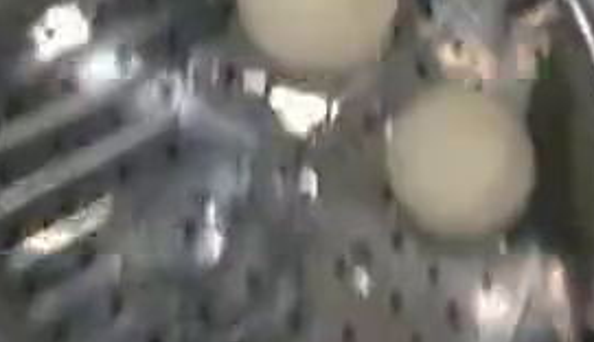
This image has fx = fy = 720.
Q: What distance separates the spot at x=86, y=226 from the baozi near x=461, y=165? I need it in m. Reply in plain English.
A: The vector from the spot at x=86, y=226 to the baozi near x=461, y=165 has a length of 0.163 m.
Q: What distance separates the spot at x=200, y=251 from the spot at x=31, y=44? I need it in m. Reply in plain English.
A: The vector from the spot at x=200, y=251 to the spot at x=31, y=44 has a length of 0.114 m.
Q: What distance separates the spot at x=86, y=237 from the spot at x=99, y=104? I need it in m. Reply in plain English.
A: The vector from the spot at x=86, y=237 to the spot at x=99, y=104 has a length of 0.059 m.
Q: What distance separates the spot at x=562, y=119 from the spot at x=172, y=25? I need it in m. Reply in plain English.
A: The vector from the spot at x=562, y=119 to the spot at x=172, y=25 has a length of 0.192 m.
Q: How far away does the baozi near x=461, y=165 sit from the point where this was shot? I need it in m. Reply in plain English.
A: The baozi near x=461, y=165 sits 0.316 m from the camera.
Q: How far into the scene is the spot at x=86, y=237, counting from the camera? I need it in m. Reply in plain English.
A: Measured from the camera, the spot at x=86, y=237 is 0.310 m away.
